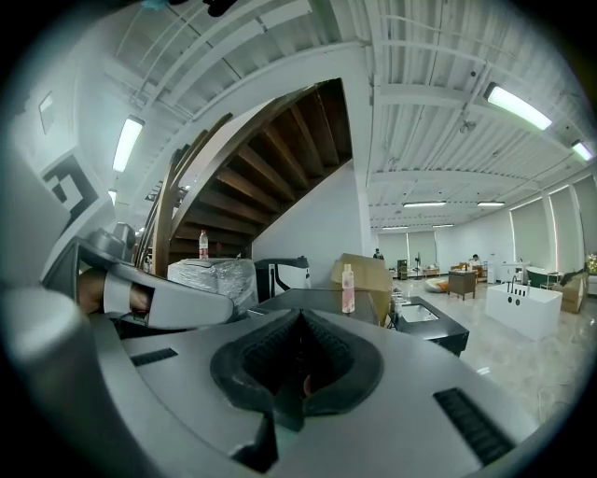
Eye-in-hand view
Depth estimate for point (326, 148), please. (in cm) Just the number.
154.7
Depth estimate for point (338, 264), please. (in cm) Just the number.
134.7
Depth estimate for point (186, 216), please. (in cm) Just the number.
112.2
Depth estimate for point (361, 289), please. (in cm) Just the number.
109.2
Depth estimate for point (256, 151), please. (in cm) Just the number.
118.3
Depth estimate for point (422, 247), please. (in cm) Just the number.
410.7
